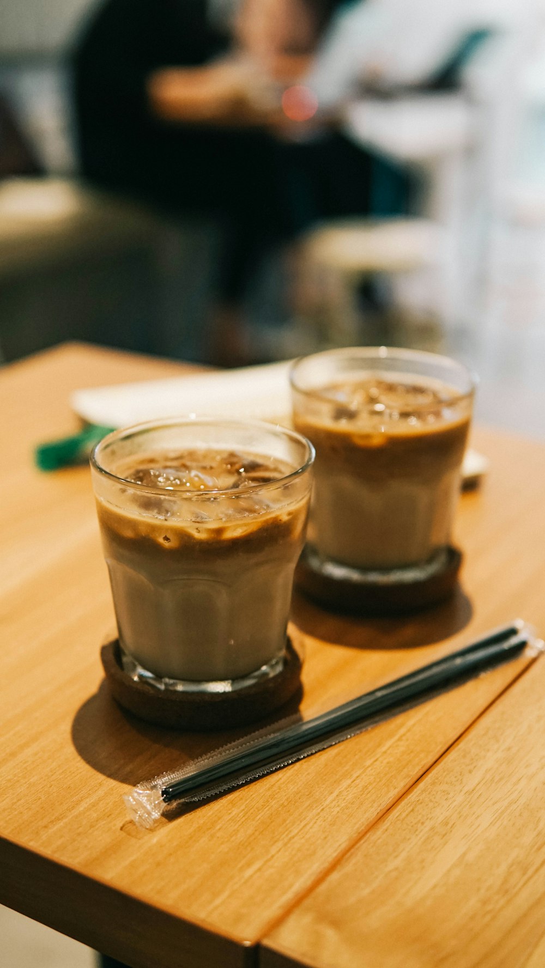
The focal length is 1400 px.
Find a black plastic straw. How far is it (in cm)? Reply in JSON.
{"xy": [364, 707], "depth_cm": 54.4}
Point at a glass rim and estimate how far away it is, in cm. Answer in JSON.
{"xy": [207, 423], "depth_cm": 58.2}
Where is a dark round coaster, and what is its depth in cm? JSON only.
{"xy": [201, 702], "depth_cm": 52.6}
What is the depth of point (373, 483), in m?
0.60
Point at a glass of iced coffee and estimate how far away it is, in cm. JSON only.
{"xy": [201, 546], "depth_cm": 51.1}
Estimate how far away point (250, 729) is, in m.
0.53
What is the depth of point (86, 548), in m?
0.69
